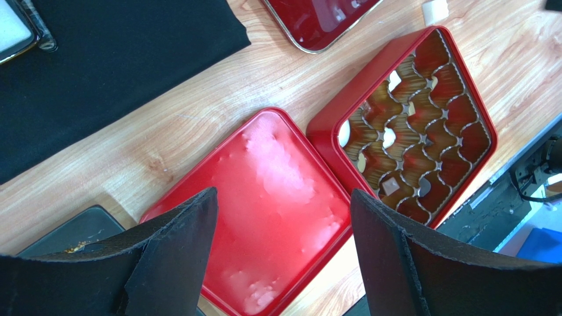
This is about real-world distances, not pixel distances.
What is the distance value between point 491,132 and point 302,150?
0.801 ft

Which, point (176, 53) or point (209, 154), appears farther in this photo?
point (209, 154)

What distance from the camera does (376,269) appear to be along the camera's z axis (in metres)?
0.105

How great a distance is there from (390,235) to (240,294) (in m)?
0.263

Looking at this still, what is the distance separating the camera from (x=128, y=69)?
23.3 cm

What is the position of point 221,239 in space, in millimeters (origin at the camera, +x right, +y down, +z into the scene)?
(-65, 81, 294)

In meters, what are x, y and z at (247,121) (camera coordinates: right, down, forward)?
(-0.037, -0.038, 0.282)

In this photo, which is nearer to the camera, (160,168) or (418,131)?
(160,168)

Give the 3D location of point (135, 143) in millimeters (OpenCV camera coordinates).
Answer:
(-134, -15, 253)

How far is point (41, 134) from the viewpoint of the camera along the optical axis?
214 millimetres

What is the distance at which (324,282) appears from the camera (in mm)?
353

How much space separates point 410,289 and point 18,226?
292mm

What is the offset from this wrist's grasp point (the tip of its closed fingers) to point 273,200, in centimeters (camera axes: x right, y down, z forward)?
(-1.2, 2.5, 16.1)

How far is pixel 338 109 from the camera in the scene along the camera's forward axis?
0.290 metres

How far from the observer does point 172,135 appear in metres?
0.264

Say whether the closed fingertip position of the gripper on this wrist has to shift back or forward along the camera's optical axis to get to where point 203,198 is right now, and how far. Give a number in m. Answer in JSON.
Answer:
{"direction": "back", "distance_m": 0.027}

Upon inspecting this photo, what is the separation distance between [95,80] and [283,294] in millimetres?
286

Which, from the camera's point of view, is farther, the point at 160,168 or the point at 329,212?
the point at 329,212

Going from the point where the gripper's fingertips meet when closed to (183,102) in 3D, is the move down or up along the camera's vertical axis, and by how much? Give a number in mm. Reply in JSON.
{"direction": "up", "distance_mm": 73}

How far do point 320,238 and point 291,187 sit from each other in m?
0.076

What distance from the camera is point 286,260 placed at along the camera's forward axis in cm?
32.7

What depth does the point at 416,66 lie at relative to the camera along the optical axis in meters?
0.339

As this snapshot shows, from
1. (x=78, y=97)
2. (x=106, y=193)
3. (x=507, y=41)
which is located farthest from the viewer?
(x=507, y=41)

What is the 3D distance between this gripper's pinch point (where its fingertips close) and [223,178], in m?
0.150

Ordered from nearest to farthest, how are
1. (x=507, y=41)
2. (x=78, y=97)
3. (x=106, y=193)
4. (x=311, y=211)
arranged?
(x=78, y=97) → (x=106, y=193) → (x=311, y=211) → (x=507, y=41)

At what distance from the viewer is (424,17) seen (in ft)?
1.182

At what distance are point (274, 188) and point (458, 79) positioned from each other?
9.80 inches
